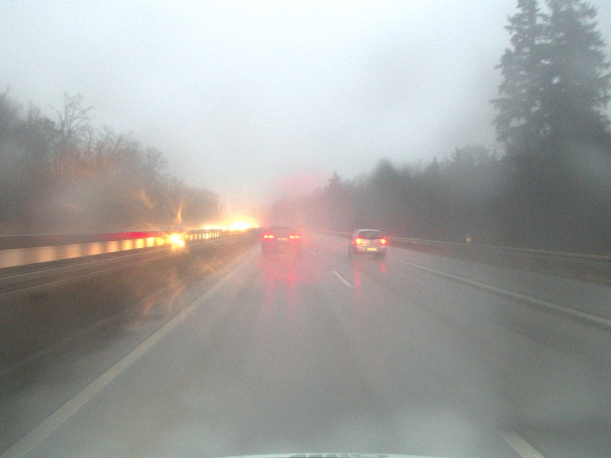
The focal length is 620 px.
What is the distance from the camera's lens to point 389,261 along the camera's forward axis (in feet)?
97.0

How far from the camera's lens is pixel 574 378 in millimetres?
6511

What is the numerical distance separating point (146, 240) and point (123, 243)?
269 cm

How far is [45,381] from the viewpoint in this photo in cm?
623

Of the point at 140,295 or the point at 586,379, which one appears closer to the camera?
the point at 586,379

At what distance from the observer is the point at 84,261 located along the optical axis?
12.5 m

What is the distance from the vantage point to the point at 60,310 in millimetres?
7989

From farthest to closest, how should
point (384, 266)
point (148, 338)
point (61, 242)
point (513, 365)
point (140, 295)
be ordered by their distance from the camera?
point (384, 266) → point (140, 295) → point (61, 242) → point (148, 338) → point (513, 365)

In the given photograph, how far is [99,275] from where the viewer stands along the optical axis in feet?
37.4

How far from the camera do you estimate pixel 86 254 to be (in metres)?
12.5

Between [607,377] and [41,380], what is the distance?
19.4ft

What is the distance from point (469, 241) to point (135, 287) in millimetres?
25231

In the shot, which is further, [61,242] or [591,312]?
[591,312]

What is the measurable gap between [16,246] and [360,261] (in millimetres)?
22057

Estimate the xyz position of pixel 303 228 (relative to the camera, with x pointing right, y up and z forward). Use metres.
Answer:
(-0.12, 0.04, 27.49)

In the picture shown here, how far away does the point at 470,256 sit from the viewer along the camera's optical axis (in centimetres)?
3350

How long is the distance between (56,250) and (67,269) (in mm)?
372

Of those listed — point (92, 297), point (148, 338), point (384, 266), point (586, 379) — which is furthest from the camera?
point (384, 266)

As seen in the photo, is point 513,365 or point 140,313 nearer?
point 513,365

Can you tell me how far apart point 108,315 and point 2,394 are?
3.78 meters

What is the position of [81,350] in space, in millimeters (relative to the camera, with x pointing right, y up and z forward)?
(-2833, -1459, 7805)

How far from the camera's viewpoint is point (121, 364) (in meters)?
6.85

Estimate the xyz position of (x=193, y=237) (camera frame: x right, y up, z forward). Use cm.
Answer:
(-484, -36, 2677)
